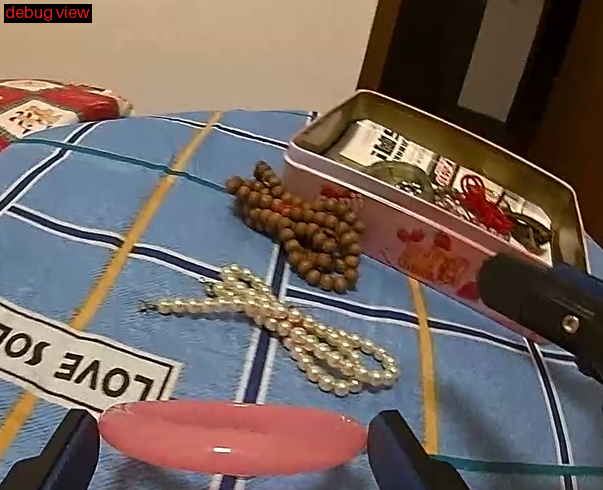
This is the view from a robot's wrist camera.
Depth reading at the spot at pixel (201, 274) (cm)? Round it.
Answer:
21 centimetres
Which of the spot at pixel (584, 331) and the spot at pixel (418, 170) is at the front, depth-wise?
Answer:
the spot at pixel (584, 331)
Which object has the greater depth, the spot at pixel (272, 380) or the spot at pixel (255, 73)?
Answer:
the spot at pixel (255, 73)
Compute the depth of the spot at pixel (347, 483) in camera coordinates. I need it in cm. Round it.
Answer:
14 centimetres
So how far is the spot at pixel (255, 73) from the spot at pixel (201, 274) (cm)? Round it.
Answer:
117 centimetres
